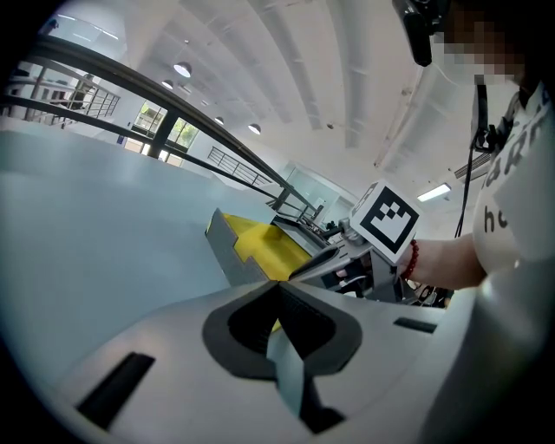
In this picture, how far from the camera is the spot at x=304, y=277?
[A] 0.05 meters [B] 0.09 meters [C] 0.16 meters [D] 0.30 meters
C

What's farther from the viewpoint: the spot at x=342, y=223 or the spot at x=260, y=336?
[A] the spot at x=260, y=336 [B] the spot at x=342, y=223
B

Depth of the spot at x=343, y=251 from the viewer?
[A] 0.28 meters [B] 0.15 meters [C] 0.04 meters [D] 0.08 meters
B

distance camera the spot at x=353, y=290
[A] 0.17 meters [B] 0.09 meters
A

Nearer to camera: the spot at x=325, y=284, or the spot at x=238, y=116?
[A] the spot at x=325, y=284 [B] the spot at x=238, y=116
A

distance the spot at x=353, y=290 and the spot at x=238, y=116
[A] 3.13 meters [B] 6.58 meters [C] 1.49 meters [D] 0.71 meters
B

